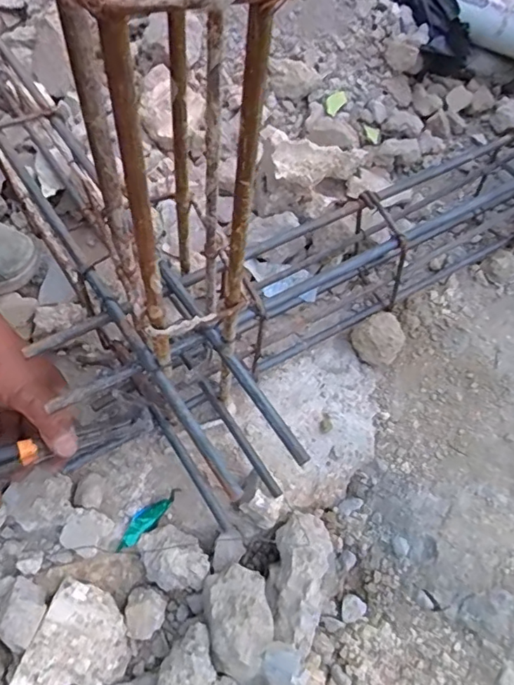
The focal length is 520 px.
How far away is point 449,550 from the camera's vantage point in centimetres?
47.8

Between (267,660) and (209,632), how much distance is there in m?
0.05

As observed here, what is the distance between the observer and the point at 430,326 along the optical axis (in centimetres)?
58.6

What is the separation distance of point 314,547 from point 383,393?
187 millimetres

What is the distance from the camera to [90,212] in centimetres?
58.3

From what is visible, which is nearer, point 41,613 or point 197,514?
point 41,613

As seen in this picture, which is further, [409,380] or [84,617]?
[409,380]

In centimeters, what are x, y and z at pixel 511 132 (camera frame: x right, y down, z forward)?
(25.7, -21.2, 52.3)

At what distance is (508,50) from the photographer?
0.74 meters

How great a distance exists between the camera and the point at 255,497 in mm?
444

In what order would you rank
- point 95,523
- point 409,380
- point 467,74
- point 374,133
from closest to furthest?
point 95,523 → point 409,380 → point 374,133 → point 467,74

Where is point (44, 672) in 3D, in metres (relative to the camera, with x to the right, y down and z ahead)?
(-0.161, 0.250, 0.392)

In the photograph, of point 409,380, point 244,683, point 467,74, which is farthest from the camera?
point 467,74

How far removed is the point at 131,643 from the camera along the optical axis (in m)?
0.44

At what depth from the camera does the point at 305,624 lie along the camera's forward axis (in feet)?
1.33

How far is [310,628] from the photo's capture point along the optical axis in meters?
0.41

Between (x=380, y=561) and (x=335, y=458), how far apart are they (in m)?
0.10

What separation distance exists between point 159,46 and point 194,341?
446mm

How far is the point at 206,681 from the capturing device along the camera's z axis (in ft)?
1.26

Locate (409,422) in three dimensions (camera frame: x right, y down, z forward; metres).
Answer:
(0.158, 0.082, 0.535)

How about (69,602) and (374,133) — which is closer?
(69,602)

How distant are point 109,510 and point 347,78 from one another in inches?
23.82

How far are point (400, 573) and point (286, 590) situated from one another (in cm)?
13.0
